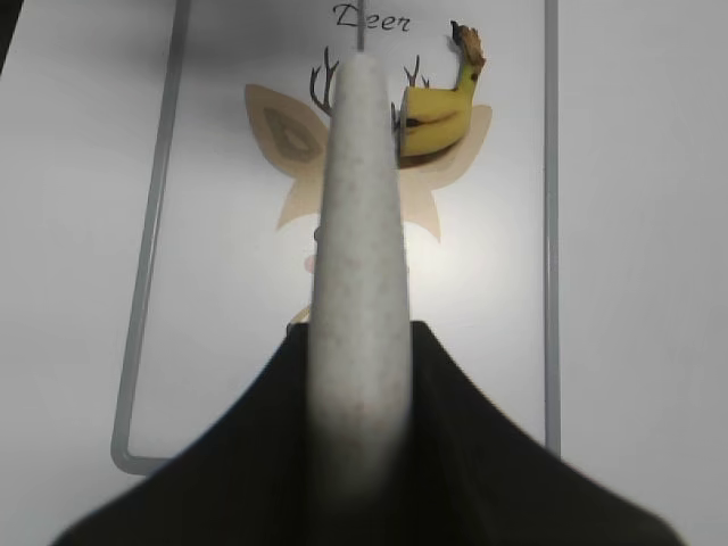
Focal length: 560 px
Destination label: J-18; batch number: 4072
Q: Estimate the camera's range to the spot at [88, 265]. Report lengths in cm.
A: Looks like 30.6 cm.
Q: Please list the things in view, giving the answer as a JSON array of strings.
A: ["cut banana piece", "white board with grey border", "deer drawing", "printed word", "blurred pale elongated part", "dark gripper parts"]
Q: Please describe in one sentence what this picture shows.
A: A blurred, pale elongated part extends up the middle of the view over a white surface with a grey border and a deer drawing, on which a cut piece of banana rests.
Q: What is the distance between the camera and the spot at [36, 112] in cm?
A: The spot at [36, 112] sits about 32.4 cm away.
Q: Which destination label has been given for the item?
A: The destination label given is J-18.
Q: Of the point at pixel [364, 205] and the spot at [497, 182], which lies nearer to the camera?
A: The point at pixel [364, 205] is in front.
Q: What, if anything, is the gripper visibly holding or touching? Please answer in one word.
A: Unclear
